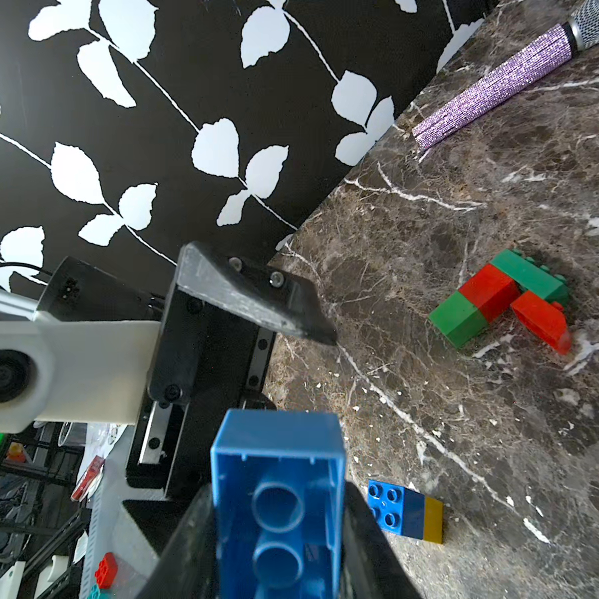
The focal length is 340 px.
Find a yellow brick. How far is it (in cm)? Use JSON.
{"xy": [432, 506], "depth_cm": 29.3}
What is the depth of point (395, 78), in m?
0.630
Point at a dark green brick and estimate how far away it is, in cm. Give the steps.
Position in the image: (458, 319)
Edges: (444, 334), (473, 305)
Size in pixels = √((473 - 444)² + (334 - 305)²) = 41 px
True size ≈ 3.9 cm
Distance from the camera = focal length · true size / size in pixels = 340 · 3.9 / 41 = 32.3 cm
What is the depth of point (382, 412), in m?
0.385
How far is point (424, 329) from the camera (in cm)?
39.3
